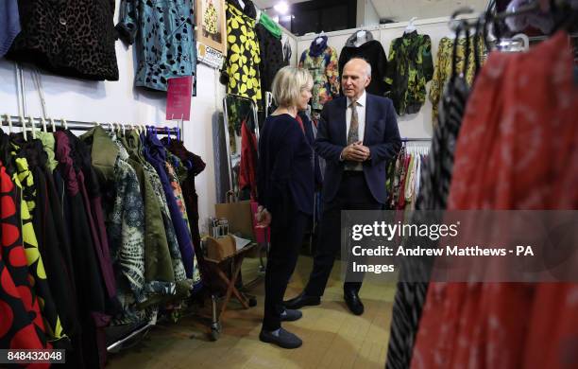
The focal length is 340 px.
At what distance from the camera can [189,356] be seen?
1866 mm

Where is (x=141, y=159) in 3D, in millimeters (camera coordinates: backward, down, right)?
(-1547, -113, -665)

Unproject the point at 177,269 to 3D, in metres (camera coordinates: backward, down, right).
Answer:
(-1.52, 0.37, -0.49)

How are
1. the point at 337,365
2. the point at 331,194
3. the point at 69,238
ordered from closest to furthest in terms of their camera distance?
the point at 69,238 → the point at 337,365 → the point at 331,194

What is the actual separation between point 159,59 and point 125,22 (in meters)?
0.24

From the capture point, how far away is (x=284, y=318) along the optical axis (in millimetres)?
2229

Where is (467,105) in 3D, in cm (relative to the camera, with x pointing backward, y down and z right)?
(-52, -12, 27)

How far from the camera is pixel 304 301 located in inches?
95.1

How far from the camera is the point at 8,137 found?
1128 mm

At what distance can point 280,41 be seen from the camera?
130 inches

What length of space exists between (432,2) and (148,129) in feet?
17.9

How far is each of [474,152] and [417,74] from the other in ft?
10.4

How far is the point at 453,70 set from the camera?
1.99 feet

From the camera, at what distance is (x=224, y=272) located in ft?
7.99

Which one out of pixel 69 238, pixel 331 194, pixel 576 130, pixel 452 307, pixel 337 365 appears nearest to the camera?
pixel 576 130

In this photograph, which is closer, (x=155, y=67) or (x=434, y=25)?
(x=155, y=67)

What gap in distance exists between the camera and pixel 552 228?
0.45m

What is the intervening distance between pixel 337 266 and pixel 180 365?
6.00ft

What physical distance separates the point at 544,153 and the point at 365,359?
173 centimetres

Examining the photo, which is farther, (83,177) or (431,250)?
(83,177)

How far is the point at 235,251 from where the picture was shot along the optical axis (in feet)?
7.09

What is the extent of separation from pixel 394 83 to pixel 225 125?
181 centimetres

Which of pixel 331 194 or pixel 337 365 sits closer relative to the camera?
pixel 337 365
